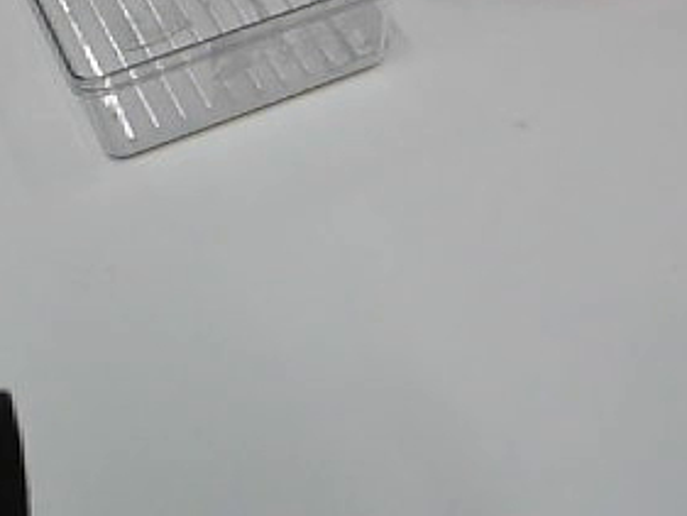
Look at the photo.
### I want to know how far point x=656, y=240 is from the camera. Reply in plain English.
Relative to the camera, point x=656, y=240 sits at a depth of 44.2 cm.

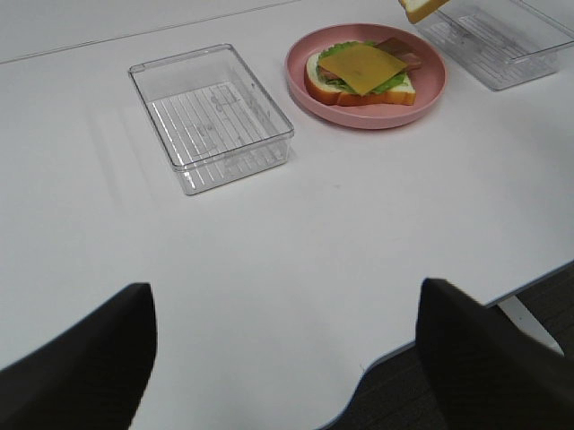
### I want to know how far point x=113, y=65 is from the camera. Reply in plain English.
Relative to the camera, point x=113, y=65 sits at a depth of 61.9 cm.

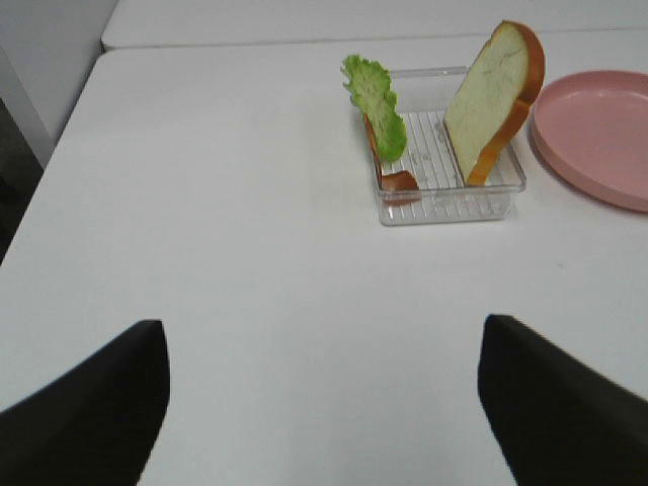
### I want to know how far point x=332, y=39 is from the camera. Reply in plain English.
Relative to the camera, point x=332, y=39 sits at a depth of 70.7 cm.

